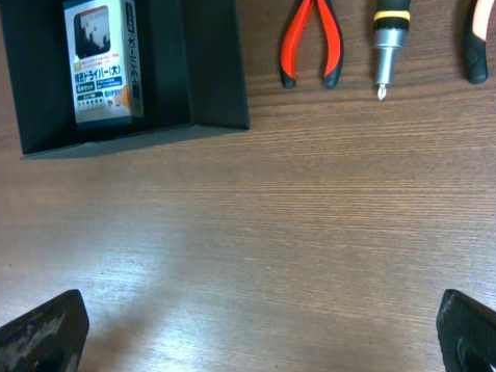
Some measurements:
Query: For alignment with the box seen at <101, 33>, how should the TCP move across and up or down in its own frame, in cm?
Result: left 16.5 centimetres, up 6.9 centimetres
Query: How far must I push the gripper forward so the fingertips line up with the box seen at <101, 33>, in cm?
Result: 28.9 centimetres
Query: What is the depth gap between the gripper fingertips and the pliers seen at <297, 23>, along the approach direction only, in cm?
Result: 22.8 centimetres
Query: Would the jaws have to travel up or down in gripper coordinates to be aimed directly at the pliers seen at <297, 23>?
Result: up
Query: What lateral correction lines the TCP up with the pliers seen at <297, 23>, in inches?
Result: right 0.9 inches
